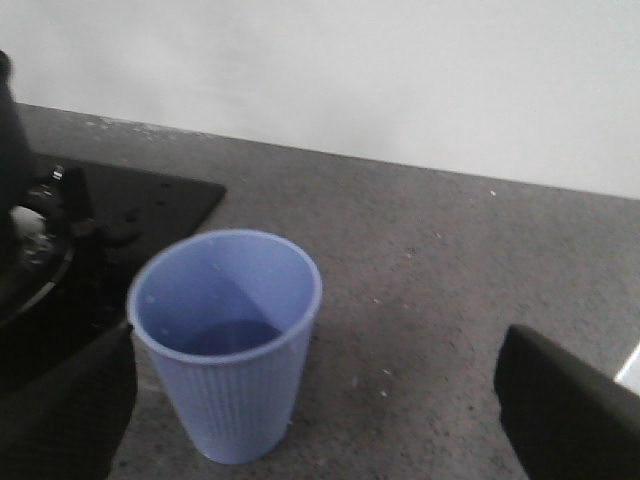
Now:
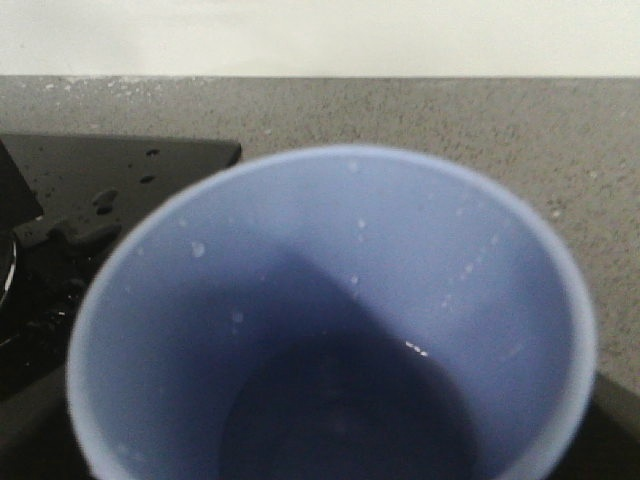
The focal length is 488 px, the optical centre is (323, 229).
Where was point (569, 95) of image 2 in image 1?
[445, 183]
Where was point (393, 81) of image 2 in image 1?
[336, 157]
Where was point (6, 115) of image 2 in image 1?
[58, 142]
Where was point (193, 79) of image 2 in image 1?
[197, 134]
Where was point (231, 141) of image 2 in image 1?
[220, 184]
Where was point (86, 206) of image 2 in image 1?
[119, 215]
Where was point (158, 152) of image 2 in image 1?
[169, 185]
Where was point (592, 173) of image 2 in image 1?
[439, 235]
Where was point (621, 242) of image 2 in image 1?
[438, 275]
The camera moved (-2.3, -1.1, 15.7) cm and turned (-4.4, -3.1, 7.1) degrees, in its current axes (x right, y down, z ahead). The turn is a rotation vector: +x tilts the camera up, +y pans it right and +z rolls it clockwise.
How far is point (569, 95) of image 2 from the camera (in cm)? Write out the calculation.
Match in image 1: (445, 183)
Lens distortion: small
With the camera's turn undone = (445, 183) rotated by (4.4, 3.1, -7.1) degrees = (466, 127)
Parallax in x = 466 - 569 = -103 px
Pixels from centre = 466 - 323 = 143 px
Depth = (focal length * move right - pixels from centre * move ahead) / parallax = (488 * (-2.3) - 143 * 15.7) / (-103) = (-1122.4 - 2245.1) / (-103) = -3367.5 / (-103) = 32.7 cm
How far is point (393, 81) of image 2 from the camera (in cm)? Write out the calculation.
Match in image 1: (336, 157)
Lens distortion: small
With the camera's turn undone = (336, 157) rotated by (4.4, 3.1, -7.1) degrees = (351, 115)
Parallax in x = 351 - 393 = -42 px
Pixels from centre = 351 - 323 = 28 px
Depth = (focal length * move right - pixels from centre * move ahead) / parallax = (488 * (-2.3) - 28 * 15.7) / (-42) = (-1122.4 - 439.6) / (-42) = -1562 / (-42) = 37.2 cm
